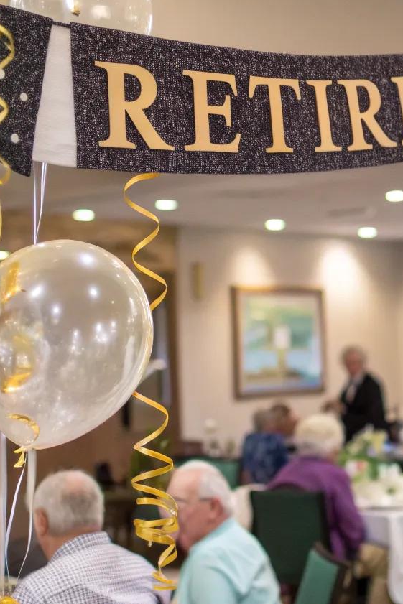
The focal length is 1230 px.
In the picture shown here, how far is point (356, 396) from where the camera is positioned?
442 inches

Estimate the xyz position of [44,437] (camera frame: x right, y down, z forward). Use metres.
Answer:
(-0.24, 0.21, 1.90)

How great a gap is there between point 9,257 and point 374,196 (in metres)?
8.56

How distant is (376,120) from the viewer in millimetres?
2126

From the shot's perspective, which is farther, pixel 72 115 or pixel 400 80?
pixel 400 80

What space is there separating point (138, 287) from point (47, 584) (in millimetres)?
1561

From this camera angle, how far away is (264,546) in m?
6.47

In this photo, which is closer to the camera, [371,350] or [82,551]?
[82,551]

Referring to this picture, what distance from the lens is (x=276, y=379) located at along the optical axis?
1291cm

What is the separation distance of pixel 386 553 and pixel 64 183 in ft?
9.97

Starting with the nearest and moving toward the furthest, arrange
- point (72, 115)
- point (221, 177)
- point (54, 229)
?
point (72, 115) → point (221, 177) → point (54, 229)

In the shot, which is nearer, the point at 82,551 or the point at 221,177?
the point at 82,551

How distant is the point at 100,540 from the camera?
3460 millimetres

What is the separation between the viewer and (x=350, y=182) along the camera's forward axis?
360 inches

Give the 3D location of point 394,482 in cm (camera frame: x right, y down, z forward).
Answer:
(111, 104, 711)

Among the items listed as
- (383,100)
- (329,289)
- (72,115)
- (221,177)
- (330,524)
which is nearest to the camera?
(72,115)

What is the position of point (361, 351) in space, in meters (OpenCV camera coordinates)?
(1.47, 0.45, 11.28)

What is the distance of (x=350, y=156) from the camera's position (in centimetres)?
209

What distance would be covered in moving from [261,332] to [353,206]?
2258 mm

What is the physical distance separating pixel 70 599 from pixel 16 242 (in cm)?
735

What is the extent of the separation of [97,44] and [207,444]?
9.36 metres

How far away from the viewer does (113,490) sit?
29.1 feet

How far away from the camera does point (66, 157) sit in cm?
181
